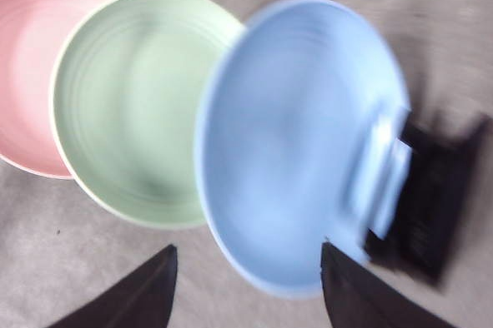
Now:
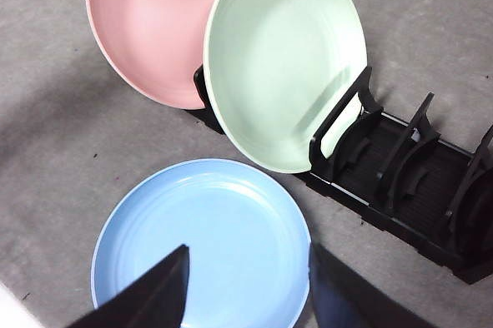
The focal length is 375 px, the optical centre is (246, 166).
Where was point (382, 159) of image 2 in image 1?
hidden
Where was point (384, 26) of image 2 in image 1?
out of view
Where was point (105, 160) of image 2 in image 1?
[67, 234]
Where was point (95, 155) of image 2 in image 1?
[58, 231]
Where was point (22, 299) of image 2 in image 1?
out of view
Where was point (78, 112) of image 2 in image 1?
[35, 191]
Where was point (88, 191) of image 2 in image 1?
[61, 270]
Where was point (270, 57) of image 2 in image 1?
[158, 104]
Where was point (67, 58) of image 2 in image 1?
hidden
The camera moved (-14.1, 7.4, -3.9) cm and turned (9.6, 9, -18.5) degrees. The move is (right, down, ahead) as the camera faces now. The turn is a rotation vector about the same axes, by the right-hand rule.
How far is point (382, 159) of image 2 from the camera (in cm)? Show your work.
Same point in image 1: hidden, so can't triangulate
Depth by eye ~ 39.0 cm
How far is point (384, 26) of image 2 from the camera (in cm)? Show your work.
Same point in image 1: out of view, so can't triangulate
Depth by eye ~ 48.8 cm
